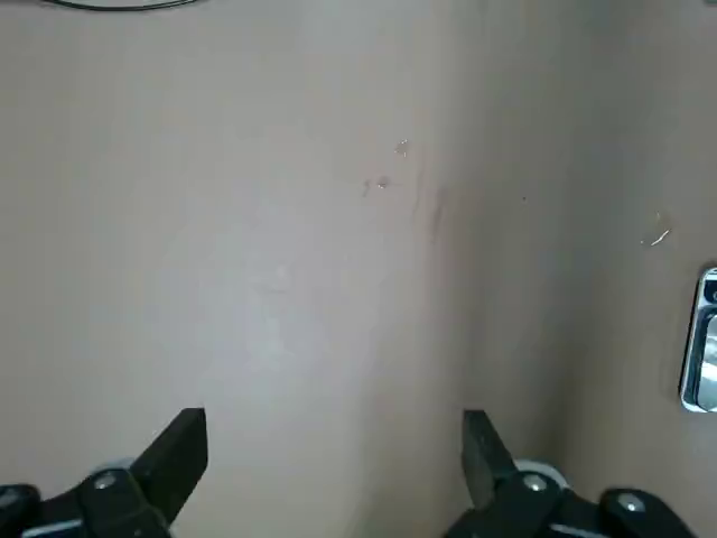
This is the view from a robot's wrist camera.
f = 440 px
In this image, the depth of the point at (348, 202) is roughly 59.4 centimetres.
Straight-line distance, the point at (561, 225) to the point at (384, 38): 34.3 centimetres.
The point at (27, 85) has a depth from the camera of 58.3 centimetres.
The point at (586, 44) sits 55.6 centimetres from the camera.
